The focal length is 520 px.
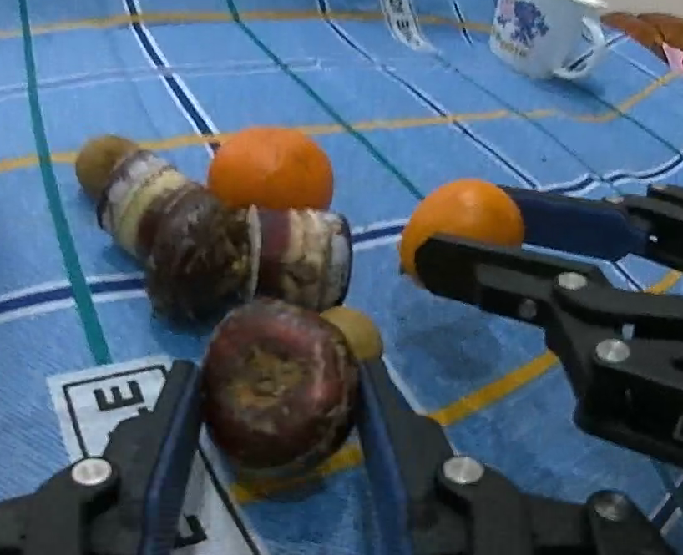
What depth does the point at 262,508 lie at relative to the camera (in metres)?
0.121

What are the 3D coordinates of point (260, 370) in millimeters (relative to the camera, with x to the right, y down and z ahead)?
(-18, 20, 110)

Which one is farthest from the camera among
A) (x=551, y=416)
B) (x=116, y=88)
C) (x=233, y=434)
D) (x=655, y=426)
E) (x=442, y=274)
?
(x=116, y=88)

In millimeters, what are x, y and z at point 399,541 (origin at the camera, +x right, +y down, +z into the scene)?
(10, 42, 73)

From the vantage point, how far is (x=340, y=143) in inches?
9.99

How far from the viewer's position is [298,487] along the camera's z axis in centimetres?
12.8

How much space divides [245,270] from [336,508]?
0.071m

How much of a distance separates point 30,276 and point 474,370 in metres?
0.156

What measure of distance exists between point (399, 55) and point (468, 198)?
0.266 meters

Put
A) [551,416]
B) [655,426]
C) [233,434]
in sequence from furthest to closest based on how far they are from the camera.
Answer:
[551,416] → [233,434] → [655,426]

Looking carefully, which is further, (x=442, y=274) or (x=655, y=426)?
(x=442, y=274)

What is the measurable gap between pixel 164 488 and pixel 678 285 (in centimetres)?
27.6

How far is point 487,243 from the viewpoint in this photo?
13.5 centimetres

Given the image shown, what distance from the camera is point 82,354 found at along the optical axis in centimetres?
13.6

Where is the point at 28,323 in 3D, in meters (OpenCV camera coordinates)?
(-0.097, 0.016, 0.138)

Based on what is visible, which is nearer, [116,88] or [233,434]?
[233,434]

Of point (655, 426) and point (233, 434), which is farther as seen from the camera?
point (233, 434)

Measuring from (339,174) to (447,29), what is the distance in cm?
30.0

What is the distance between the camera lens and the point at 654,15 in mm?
2176

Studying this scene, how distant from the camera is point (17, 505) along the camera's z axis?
0.066 meters

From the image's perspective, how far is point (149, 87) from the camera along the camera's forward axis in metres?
0.252

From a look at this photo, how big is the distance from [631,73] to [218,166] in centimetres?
46.1

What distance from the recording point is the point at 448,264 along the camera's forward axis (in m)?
0.140
